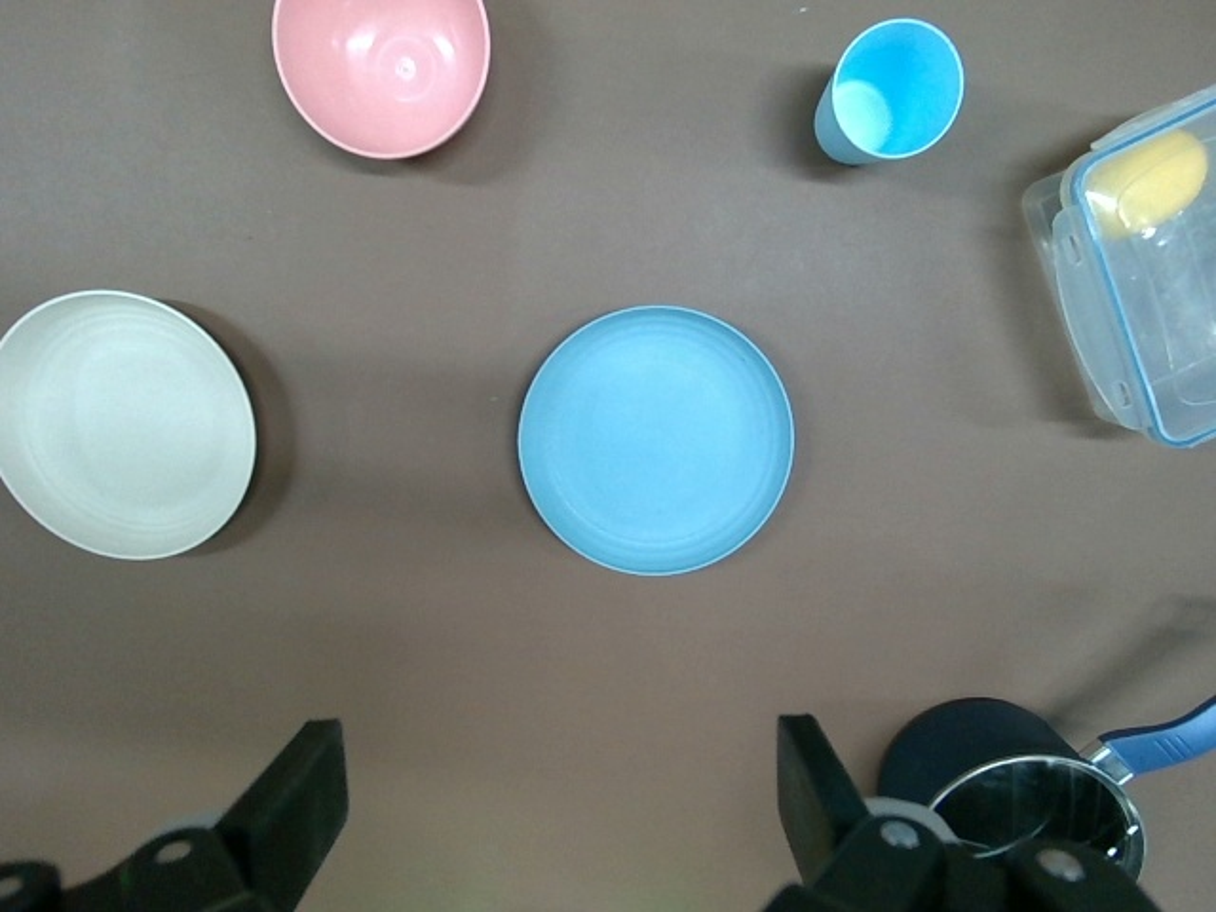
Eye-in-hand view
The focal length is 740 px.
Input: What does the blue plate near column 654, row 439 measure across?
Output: 204 mm
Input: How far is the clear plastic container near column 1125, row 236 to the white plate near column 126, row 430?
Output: 719 mm
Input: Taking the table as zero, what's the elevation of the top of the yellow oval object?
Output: 46 mm
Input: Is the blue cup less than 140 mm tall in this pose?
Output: yep
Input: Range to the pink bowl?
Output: 497 mm
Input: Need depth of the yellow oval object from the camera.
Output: 476 mm
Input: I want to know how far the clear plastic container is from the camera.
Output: 489 mm
